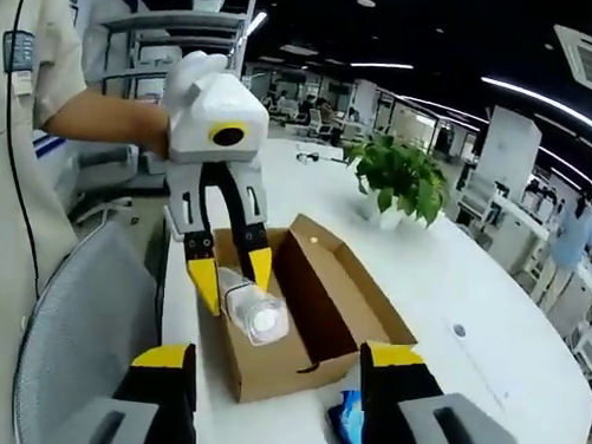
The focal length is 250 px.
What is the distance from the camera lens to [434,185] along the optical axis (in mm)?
664

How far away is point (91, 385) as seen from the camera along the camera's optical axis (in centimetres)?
16.4

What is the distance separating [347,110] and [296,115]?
1368 millimetres

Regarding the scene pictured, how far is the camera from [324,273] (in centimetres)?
45.4

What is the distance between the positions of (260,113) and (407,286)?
1.778 ft

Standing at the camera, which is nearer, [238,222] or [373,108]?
[238,222]

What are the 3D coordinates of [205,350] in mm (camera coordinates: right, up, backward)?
(-133, -190, -316)

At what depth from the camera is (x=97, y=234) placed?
0.260 m

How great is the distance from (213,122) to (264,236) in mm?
103

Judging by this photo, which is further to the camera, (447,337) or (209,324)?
(447,337)

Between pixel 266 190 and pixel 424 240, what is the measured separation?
59.3 cm

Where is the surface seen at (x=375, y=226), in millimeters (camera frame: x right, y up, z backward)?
(264, -12, -804)

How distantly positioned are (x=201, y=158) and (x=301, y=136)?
552.1cm

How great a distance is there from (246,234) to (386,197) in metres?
0.550

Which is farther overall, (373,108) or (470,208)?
(373,108)

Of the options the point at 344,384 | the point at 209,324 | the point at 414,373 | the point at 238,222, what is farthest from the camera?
the point at 209,324

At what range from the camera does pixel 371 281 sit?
479 millimetres

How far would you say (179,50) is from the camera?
2730 millimetres

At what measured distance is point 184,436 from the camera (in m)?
0.054

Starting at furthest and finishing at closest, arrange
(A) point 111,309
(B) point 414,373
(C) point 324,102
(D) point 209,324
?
1. (C) point 324,102
2. (D) point 209,324
3. (A) point 111,309
4. (B) point 414,373

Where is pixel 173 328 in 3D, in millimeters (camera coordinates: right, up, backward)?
(-192, -168, -332)

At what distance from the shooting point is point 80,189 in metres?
1.329

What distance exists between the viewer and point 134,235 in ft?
5.258
